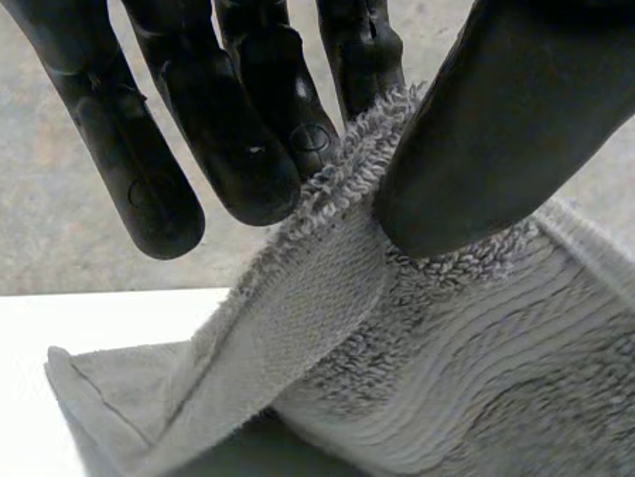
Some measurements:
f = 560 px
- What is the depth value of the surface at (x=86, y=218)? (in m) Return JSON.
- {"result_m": 0.582}
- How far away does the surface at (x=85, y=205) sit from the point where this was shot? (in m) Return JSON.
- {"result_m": 0.579}
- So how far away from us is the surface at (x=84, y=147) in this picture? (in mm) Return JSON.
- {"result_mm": 570}
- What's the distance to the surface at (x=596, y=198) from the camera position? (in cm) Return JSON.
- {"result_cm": 88.4}
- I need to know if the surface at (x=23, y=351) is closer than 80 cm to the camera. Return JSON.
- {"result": true}
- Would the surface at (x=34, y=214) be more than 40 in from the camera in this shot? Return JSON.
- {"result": false}
